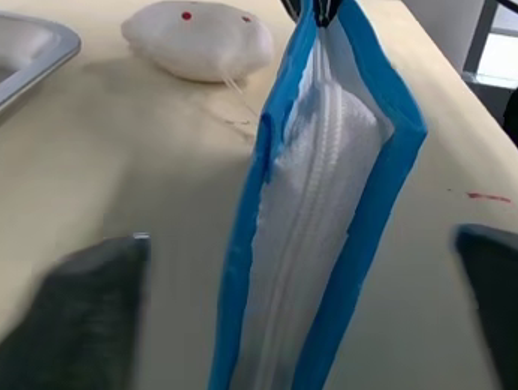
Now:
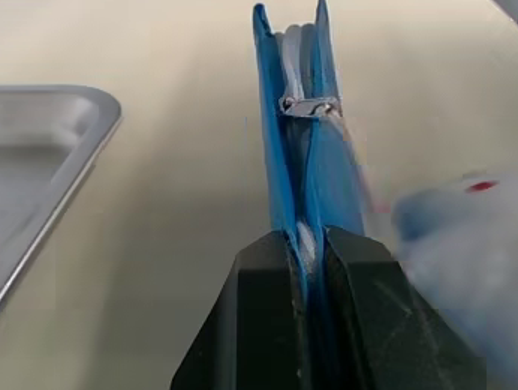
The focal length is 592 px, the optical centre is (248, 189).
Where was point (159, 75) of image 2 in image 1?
[119, 34]
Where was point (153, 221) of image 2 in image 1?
[93, 137]
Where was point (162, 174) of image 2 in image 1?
[108, 106]
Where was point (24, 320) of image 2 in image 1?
out of view
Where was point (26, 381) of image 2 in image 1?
out of view
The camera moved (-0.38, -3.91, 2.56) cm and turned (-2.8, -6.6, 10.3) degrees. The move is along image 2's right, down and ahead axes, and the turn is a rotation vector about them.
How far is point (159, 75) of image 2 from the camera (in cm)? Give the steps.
In image 1: (119, 34)
Lens distortion: small
Without the rotation = (119, 34) rotated by (2.8, 6.6, -10.3) degrees = (160, 26)
Disparity in y = 26 - 75 = -49 px
Pixels from centre = 26 - 189 = -163 px
Depth = (focal length * move down - pixels from centre * move ahead) / disparity = (592 * (-3.91) - (-163) * 2.56) / (-49) = (-2314.72 - (-417.28)) / (-49) = -1897.44 / (-49) = 38.7 cm
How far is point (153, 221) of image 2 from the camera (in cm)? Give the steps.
In image 1: (93, 137)
Lens distortion: small
Without the rotation = (93, 137) rotated by (2.8, 6.6, -10.3) degrees = (154, 131)
Disparity in y = 131 - 221 = -90 px
Pixels from centre = 131 - 189 = -58 px
Depth = (focal length * move down - pixels from centre * move ahead) / disparity = (592 * (-3.91) - (-58) * 2.56) / (-90) = (-2314.72 - (-148.48)) / (-90) = -2166.24 / (-90) = 24.1 cm
